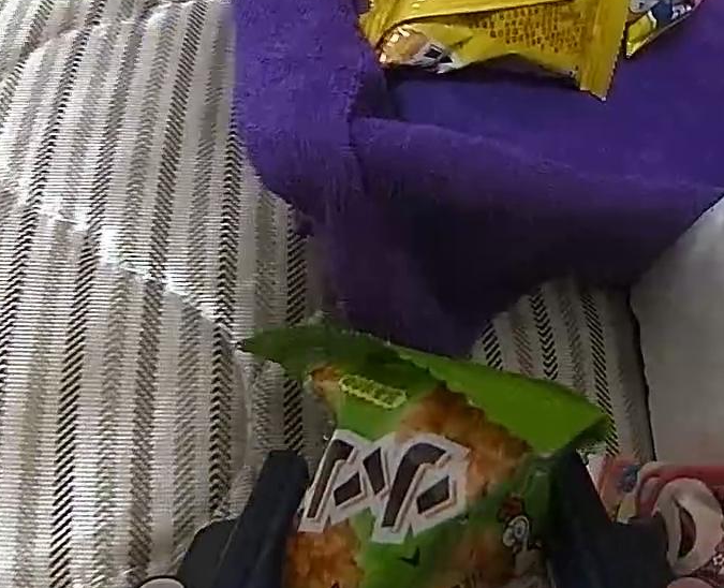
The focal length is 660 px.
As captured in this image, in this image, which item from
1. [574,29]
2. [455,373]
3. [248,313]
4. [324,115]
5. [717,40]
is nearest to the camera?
[455,373]

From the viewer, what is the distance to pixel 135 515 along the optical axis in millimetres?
118

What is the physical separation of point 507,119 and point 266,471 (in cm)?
12.6

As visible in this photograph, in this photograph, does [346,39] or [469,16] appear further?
[469,16]

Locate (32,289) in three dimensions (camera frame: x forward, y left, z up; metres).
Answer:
(0.132, 0.072, 0.001)

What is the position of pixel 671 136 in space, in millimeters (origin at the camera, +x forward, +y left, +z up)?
(207, -107, 56)

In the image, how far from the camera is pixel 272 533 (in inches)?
3.59

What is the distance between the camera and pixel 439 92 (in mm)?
180

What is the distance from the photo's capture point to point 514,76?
0.629 feet

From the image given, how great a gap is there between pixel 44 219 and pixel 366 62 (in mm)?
81

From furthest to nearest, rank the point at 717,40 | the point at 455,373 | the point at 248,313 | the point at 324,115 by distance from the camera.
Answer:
the point at 717,40 > the point at 248,313 > the point at 324,115 > the point at 455,373

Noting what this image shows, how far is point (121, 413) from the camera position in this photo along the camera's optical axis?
0.126 metres

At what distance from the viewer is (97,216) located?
143 millimetres

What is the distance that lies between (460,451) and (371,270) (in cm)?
4.4

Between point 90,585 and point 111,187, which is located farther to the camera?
point 111,187

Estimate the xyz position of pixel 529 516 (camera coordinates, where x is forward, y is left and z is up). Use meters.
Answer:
(0.094, -0.025, -0.034)

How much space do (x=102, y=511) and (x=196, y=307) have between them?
0.159 feet

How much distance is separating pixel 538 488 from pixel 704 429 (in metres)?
0.070

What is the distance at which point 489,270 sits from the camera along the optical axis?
0.140m

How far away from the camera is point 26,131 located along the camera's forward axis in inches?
5.80

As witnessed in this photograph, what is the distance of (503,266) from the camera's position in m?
0.141

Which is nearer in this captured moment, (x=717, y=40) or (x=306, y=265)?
(x=306, y=265)

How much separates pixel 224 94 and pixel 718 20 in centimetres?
24.1
